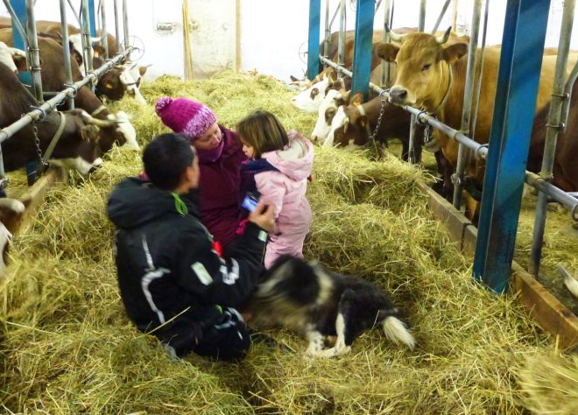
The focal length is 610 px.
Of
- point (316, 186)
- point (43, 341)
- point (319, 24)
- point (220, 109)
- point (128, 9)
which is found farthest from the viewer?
point (128, 9)

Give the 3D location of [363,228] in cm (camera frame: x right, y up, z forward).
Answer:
(52, -15, 421)

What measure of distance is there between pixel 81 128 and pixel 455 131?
3.61m

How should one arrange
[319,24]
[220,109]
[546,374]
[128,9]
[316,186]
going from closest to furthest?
1. [546,374]
2. [316,186]
3. [220,109]
4. [319,24]
5. [128,9]

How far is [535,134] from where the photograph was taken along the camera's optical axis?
14.6 feet

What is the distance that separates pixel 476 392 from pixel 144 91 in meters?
10.2

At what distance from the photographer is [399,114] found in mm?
6807

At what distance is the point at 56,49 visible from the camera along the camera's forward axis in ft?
27.6

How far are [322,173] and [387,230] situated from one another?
129cm

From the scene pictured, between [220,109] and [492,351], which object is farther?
[220,109]

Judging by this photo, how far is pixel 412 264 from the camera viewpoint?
3822mm

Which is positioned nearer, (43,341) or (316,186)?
(43,341)

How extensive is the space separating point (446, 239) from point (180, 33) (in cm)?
1294

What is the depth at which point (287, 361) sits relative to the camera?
2990 mm

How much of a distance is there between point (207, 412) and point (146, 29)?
47.9 ft

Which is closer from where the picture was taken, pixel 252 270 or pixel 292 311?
pixel 252 270

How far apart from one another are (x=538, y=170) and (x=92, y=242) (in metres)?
3.34

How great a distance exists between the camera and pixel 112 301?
331 cm

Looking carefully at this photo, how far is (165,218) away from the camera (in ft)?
7.95

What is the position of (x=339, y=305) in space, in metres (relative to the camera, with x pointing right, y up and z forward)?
(0.27, -0.52, 3.20)

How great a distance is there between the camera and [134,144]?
709 cm

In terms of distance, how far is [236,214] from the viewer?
12.3 feet

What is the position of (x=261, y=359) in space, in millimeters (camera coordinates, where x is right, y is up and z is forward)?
(-137, -759, 3025)
